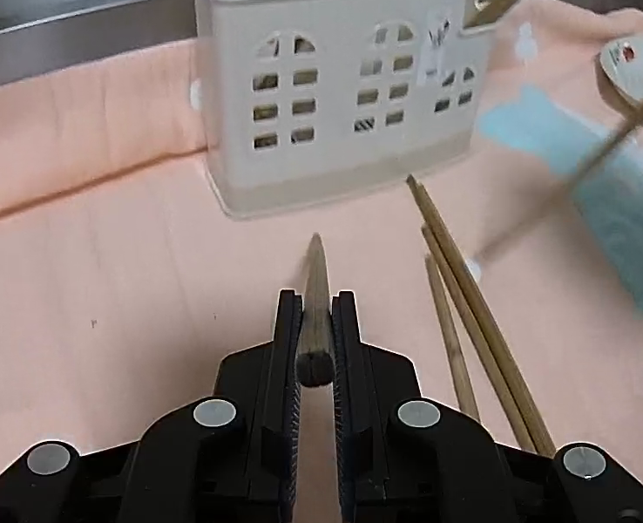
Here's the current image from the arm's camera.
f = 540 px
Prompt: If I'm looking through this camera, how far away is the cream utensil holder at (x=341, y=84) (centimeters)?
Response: 28.8

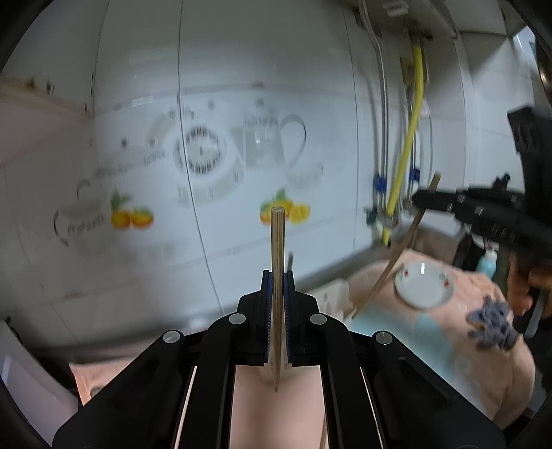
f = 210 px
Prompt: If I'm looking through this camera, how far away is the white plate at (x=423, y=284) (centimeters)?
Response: 48.7

